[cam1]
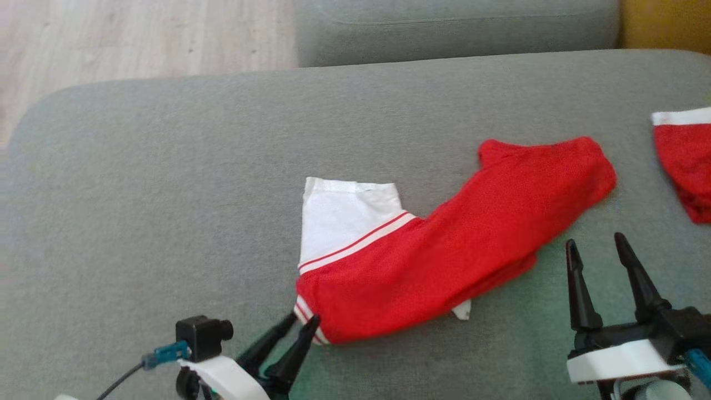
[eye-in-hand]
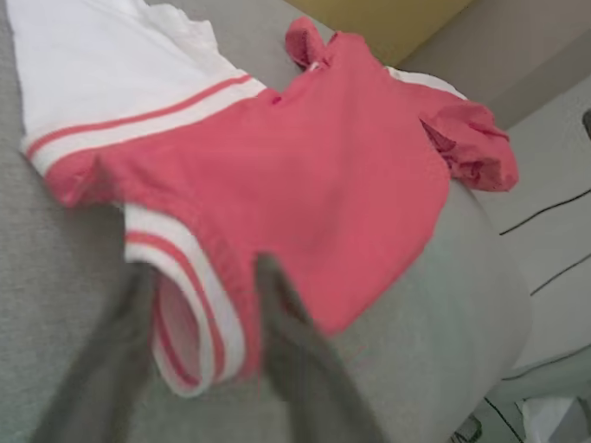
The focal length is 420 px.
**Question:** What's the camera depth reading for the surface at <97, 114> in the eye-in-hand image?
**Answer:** 15.4 cm

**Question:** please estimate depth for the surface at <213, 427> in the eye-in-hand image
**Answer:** 15.4 cm

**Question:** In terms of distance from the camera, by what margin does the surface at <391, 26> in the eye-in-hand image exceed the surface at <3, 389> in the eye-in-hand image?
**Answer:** 81.3 cm

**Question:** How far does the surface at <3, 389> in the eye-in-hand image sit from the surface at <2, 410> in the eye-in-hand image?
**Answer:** 0.6 cm

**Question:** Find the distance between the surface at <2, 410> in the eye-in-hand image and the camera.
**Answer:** 9.9 cm

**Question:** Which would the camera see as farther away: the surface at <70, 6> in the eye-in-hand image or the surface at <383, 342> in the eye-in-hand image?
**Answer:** the surface at <383, 342> in the eye-in-hand image

